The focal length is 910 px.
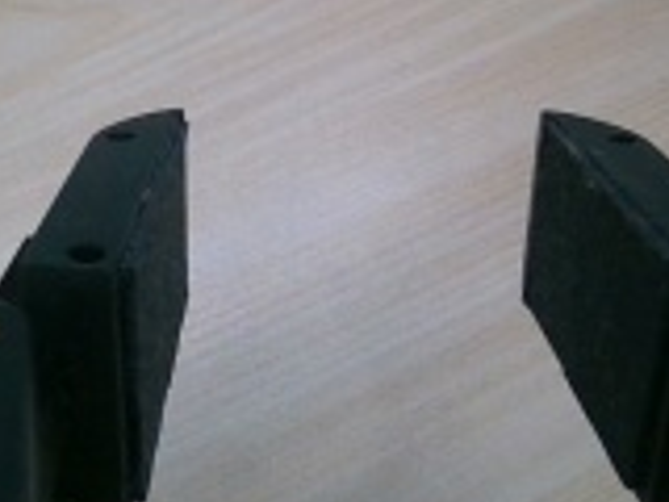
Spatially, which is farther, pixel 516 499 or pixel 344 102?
pixel 344 102

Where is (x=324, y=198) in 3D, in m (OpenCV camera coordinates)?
(-0.002, -0.010, 0.176)

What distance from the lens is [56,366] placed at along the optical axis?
0.080 meters

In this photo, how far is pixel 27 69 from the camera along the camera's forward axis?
184 millimetres

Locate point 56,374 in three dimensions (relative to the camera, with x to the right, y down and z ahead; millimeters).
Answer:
(-25, 11, 80)

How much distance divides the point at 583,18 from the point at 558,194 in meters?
0.118

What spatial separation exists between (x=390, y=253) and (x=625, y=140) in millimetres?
73

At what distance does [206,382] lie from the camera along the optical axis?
15.5cm

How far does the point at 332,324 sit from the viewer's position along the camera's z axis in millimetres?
163

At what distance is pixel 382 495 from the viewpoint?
0.487 feet

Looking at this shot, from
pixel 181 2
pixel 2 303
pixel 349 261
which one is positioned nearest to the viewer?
pixel 2 303

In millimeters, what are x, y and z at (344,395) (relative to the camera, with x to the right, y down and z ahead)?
(2, 24, 156)

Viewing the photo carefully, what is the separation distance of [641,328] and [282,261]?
0.092m

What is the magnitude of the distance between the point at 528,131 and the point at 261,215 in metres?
0.060

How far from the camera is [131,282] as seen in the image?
7.9cm

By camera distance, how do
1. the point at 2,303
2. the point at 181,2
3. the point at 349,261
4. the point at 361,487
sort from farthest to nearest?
1. the point at 181,2
2. the point at 349,261
3. the point at 361,487
4. the point at 2,303

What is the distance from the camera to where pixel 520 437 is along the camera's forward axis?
156mm

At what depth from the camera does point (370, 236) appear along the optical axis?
6.80 inches

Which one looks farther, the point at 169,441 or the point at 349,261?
the point at 349,261

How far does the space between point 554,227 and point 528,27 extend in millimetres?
111

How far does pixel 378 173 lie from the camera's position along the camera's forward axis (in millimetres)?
180

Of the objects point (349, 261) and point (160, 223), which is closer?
point (160, 223)

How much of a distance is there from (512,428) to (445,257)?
0.034 meters
